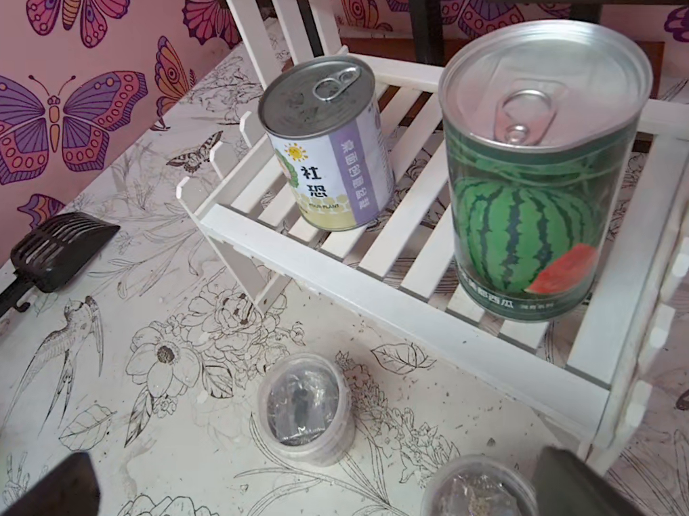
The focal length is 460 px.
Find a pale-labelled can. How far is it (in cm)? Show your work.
Pixel: (318, 110)
Opposite edges: (276, 154), (382, 134)
Size in pixels = √((382 - 276)² + (154 - 134)²) = 108 px
Real size ≈ 6.5 cm
Depth = focal length × real size / size in pixels = 460 × 6.5 / 108 = 27.7 cm
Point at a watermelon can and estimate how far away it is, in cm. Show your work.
Pixel: (543, 93)
Opposite edges: (445, 140), (616, 190)
Size in pixels = √((616 - 445)² + (190 - 140)²) = 178 px
Real size ≈ 6.8 cm
Depth = focal length × real size / size in pixels = 460 × 6.8 / 178 = 17.6 cm
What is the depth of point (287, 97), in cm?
29.2
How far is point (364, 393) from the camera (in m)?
0.381
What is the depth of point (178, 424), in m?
0.413
